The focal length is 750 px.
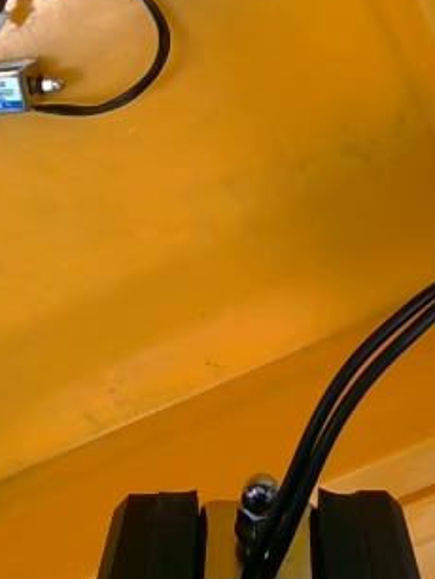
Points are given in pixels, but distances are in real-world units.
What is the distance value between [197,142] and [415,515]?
0.431 ft

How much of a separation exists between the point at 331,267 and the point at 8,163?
0.383 ft

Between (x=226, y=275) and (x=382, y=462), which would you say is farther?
(x=226, y=275)

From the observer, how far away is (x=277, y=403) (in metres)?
0.262

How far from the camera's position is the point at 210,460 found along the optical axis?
0.257 m

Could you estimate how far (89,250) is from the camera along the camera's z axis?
0.266 meters

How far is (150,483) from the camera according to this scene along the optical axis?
0.266 meters

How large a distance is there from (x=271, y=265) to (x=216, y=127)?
5.3 cm

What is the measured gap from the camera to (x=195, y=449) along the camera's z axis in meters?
0.267

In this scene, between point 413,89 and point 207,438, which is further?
point 207,438

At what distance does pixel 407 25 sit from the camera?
201mm

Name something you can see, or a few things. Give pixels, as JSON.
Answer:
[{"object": "black cable", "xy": [394, 333]}]

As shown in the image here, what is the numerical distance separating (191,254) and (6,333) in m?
0.076

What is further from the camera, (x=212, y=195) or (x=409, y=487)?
(x=212, y=195)

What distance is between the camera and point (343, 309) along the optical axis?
0.269 metres

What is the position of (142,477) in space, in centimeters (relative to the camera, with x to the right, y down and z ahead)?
(-2.5, 6.3, 27.0)

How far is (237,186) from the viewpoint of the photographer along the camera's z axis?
9.86 inches

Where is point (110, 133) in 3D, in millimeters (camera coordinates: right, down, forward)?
(-36, -52, 245)
